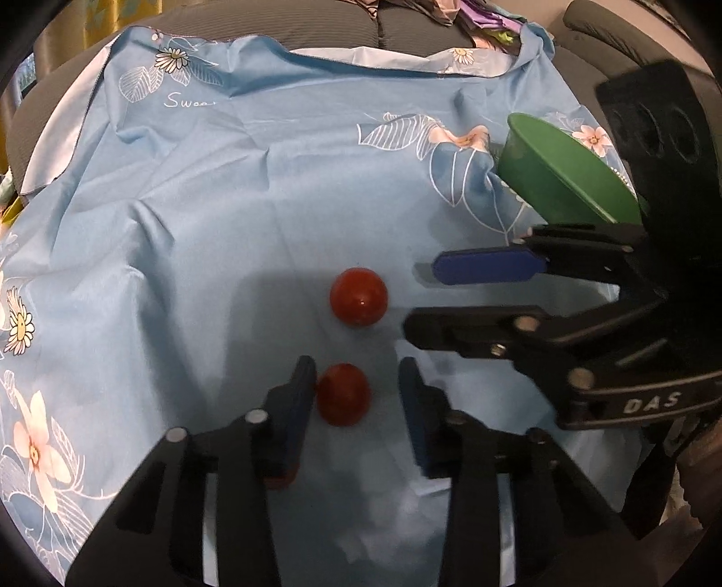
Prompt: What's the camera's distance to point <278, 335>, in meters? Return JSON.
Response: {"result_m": 0.14}

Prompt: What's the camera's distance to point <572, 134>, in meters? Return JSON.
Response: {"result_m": 0.46}

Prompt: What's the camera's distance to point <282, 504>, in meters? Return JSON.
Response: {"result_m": 0.10}

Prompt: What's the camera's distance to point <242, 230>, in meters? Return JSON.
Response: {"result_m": 0.18}

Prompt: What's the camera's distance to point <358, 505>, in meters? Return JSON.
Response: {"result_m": 0.10}

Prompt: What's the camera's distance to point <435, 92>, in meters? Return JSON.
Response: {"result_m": 0.40}

